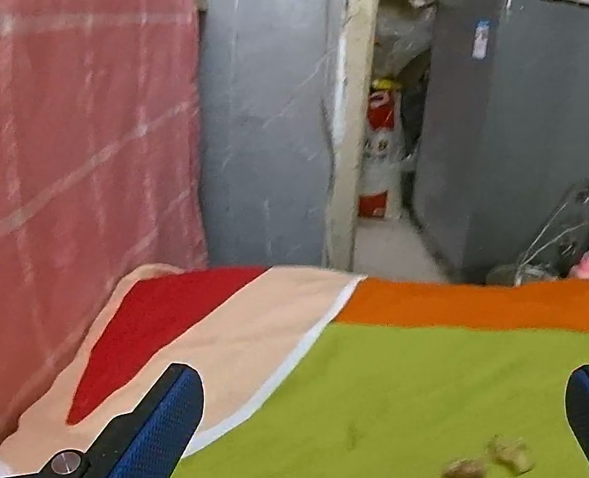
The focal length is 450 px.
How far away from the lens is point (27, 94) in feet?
0.721

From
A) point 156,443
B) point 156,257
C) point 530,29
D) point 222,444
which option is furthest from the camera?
point 530,29

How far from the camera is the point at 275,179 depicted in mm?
701

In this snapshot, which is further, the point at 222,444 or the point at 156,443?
the point at 222,444

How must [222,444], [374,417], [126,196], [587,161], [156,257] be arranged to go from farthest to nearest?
[587,161], [156,257], [126,196], [374,417], [222,444]

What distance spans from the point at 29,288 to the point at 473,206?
41.97 inches

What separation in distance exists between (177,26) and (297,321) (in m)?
0.366

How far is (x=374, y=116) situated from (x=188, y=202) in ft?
3.660

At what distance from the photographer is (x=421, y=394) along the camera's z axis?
0.244 metres

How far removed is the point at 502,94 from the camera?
957mm

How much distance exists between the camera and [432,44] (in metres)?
1.345

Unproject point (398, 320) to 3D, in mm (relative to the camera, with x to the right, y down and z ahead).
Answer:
(72, 58, 302)

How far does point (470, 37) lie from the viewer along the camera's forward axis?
1.042 meters

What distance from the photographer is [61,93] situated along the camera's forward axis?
10.20 inches

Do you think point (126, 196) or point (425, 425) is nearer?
point (425, 425)

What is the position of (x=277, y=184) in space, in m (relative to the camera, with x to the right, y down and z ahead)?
(-0.028, -0.086, 0.705)

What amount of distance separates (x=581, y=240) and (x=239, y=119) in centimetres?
94.9

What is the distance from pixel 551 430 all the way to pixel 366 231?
139.0 centimetres

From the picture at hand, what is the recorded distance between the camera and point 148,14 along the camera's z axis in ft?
1.225

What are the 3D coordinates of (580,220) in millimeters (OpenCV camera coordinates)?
(780, -55, 1035)

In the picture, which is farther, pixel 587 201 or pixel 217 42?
pixel 587 201

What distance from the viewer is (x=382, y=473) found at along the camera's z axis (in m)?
0.198

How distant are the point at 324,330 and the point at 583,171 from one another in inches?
43.26
